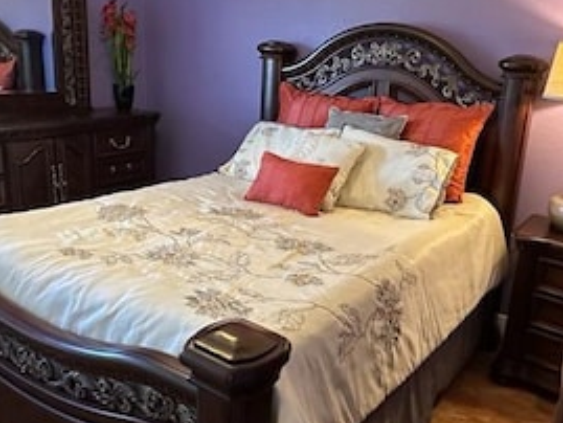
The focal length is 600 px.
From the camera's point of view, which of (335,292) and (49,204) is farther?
(49,204)

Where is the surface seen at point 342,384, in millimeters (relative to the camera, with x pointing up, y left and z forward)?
(-452, -161, 1566)

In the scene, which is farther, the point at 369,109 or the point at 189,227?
the point at 369,109

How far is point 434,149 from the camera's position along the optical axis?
2.67 metres

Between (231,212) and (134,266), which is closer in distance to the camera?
(134,266)

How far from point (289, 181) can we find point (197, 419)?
57.8 inches

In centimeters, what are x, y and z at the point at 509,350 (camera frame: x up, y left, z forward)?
(-62, -102, 266)

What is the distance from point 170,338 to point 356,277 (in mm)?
612

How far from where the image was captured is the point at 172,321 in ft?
4.90

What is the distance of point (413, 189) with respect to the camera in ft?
8.36

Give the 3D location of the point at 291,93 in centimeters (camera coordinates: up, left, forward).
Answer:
(66, -6, 338)

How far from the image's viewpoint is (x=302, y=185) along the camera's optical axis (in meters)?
2.58

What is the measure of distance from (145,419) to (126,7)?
11.1 ft

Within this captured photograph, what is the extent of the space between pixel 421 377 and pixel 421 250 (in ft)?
1.53

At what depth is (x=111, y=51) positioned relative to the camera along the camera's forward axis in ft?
13.2

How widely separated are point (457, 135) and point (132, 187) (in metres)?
2.18

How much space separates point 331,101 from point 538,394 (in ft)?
5.73

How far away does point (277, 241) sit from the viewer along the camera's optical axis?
217 centimetres

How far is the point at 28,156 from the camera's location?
333cm

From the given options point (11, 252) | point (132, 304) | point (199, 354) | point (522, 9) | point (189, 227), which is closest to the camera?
point (199, 354)

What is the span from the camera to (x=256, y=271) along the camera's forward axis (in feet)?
6.15

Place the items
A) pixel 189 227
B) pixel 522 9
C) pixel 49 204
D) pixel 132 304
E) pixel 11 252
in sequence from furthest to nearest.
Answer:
pixel 49 204
pixel 522 9
pixel 189 227
pixel 11 252
pixel 132 304

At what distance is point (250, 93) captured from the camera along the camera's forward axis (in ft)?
12.9
